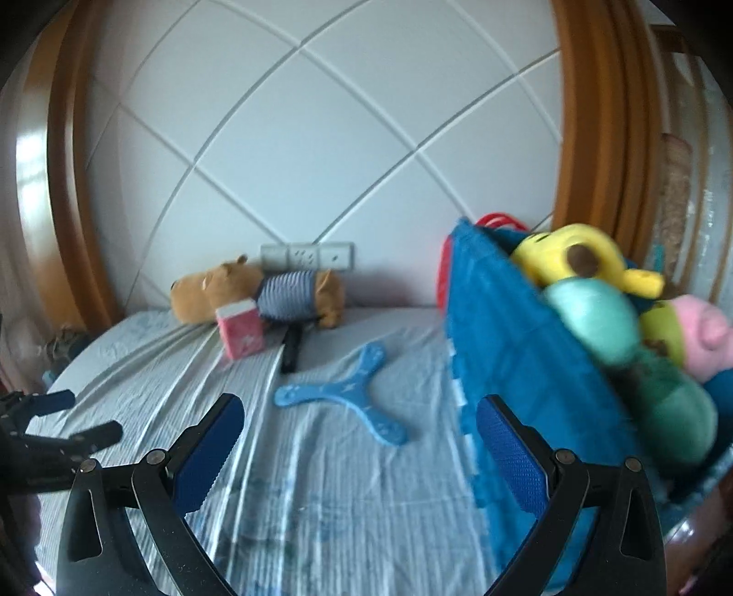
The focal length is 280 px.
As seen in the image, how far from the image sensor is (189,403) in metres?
0.47

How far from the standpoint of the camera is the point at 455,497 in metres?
0.34

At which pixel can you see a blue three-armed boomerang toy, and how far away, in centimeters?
(348, 394), 51.0 centimeters

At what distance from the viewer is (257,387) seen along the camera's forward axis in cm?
52.8

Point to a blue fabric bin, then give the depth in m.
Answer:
(504, 339), 0.256 m

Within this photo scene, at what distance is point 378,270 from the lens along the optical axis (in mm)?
787

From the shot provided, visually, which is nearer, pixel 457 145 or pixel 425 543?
pixel 425 543

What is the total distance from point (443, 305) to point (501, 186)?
385mm

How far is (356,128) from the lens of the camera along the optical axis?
59.1 cm

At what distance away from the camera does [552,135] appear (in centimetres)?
57.5

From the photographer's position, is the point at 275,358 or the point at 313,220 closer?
the point at 275,358

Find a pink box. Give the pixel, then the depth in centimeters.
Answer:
(241, 333), 57.4 centimeters

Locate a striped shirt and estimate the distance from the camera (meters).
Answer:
(289,295), 0.655 meters

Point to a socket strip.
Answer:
(307,257)

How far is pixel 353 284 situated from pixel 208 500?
0.65 m

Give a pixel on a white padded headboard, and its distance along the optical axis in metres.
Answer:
(321, 138), 0.600 metres

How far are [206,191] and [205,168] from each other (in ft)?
0.21

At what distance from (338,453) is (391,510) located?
5.03 inches

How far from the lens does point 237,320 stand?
556mm

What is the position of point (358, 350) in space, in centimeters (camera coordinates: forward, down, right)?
(63.4, 8.7, -0.4)

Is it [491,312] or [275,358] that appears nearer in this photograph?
[491,312]

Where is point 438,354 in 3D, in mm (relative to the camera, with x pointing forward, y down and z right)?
(624, 96, 177)

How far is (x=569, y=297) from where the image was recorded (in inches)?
7.75
